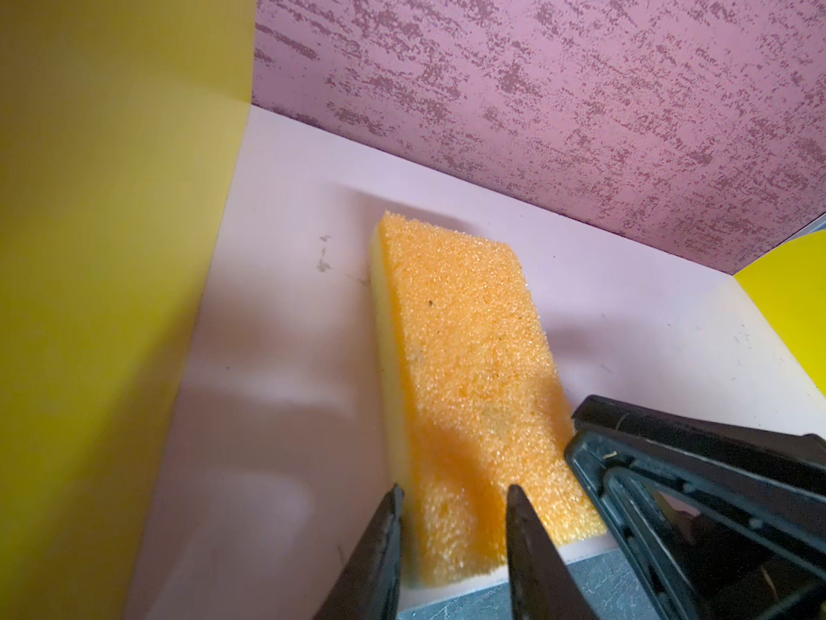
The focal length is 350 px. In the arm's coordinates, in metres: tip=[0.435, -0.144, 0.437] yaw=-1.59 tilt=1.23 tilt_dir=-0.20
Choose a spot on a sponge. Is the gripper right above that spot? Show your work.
Sponge: pixel (476, 412)
Spot straight below the gripper: (451, 509)
Gap right in the image ≈ 0.007 m
Gap up in the image ≈ 0.027 m
Image right, in the arm's axes = (cos(yaw), sin(yaw)) = (cos(-1.59), sin(-1.59)) = (-0.019, -1.000)
Image up, in the arm's axes = (-sin(yaw), cos(yaw)) = (1.000, -0.019)
Move = gap right × image right + gap up × image up = 0.007 × (-0.019, -1.000) + 0.027 × (1.000, -0.019) = (0.027, -0.008) m
Target = tip + move = (0.435, -0.144) + (0.027, -0.008) = (0.462, -0.152) m
Length of the move = √(0.027² + (-0.008)²) = 0.028 m
Lined up (within 0.02 m)? 0.028 ≥ 0.02, so no
